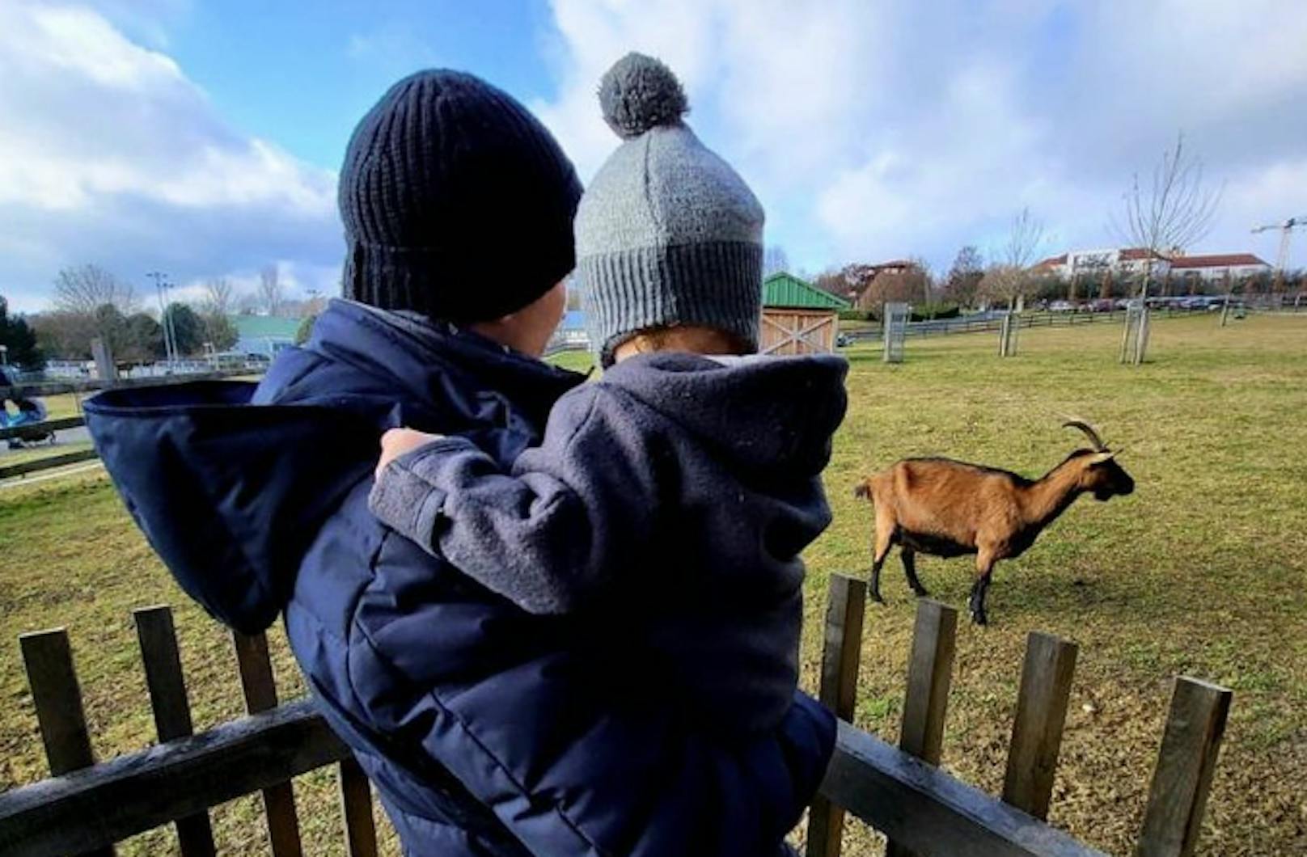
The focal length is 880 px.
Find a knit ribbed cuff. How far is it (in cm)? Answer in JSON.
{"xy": [672, 292], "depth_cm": 80.2}
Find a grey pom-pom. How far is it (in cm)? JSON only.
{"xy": [640, 95], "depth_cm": 88.3}
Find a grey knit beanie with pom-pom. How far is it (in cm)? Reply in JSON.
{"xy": [666, 221], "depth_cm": 79.9}
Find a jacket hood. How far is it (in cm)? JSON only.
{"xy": [301, 443], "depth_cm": 70.4}
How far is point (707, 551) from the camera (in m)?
0.700
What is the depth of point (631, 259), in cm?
80.7
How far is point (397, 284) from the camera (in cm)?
83.0
